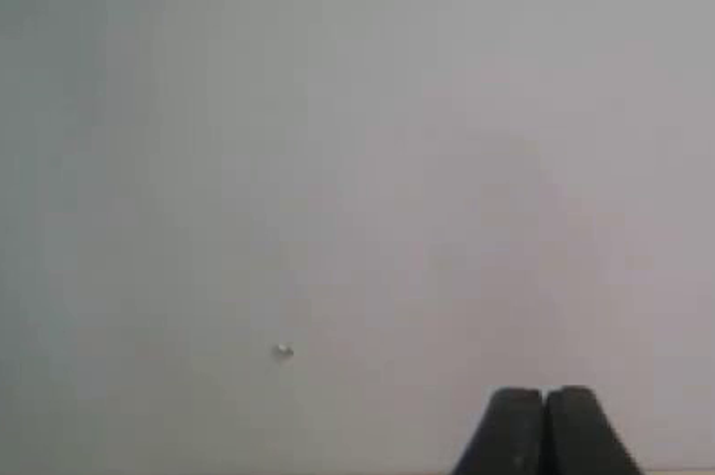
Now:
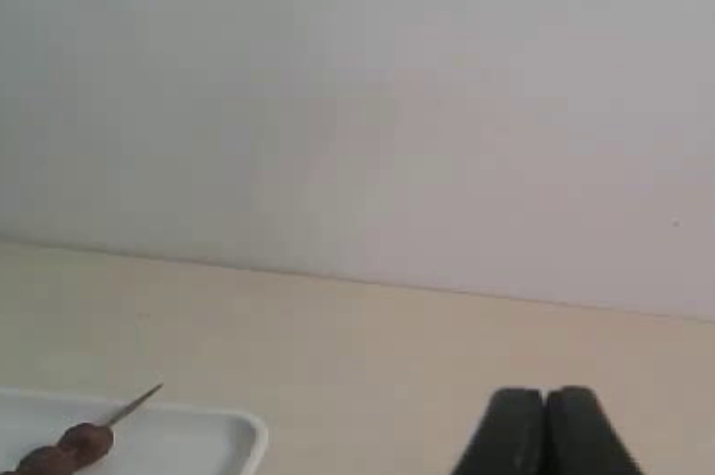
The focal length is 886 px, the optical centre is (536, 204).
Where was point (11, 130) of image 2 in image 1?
[330, 384]
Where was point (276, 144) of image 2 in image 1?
[545, 357]
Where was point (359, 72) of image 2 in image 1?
[605, 279]
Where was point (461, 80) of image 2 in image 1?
[701, 267]
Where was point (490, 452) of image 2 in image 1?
on the gripper
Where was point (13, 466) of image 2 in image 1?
out of view
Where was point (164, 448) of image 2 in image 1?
out of view
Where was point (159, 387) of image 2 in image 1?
out of view
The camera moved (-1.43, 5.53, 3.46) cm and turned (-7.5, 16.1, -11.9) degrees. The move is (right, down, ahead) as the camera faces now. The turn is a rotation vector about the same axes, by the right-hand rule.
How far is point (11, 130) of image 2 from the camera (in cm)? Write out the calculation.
Match in image 1: (330, 384)
Lens distortion: too large to triangulate
Depth ≈ 69.6 cm
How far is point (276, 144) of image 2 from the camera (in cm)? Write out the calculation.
Match in image 1: (545, 357)
Lens distortion: small
Without the rotation = (545, 357) rotated by (7.5, -16.1, 11.9) degrees = (272, 216)
Parallax in y = 216 - 144 = 72 px
Pixels from centre = 216 - 204 = 12 px
Depth = (focal length × move down - pixels from centre × move ahead) / parallax = (886 × 5.53 - 12 × 3.46) / 72 = (4899.58 - 41.52) / 72 = 4858.06 / 72 = 67.5 cm
